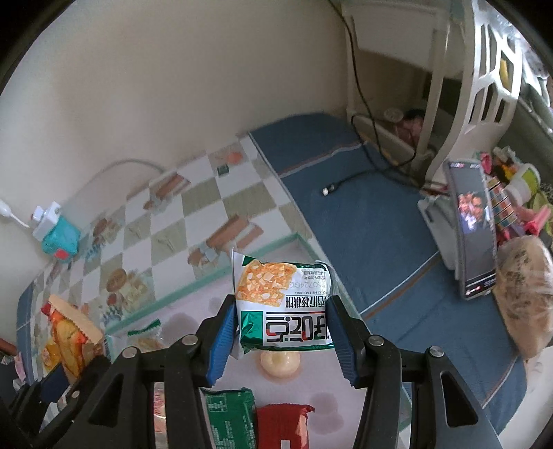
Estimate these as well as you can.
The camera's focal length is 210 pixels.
does the spot at pixel [227, 350] sit further than 0.038 meters away from the lens
Yes or no?
Yes.
How far into the scene is the stand at pixel [438, 230], counting from the camera, in metres? Leave out the unit.
0.222
Say whether the spot at pixel [121, 149] is located less than 0.13 meters from the camera that shot this. Yes or no?
No.
how about the spot at pixel [348, 235], is it farther than 0.4 meters from the camera
Yes or no?
No.
Which one is less deep in the scene, the spot at pixel [146, 327] or the spot at pixel [328, 128]?
spot at pixel [146, 327]
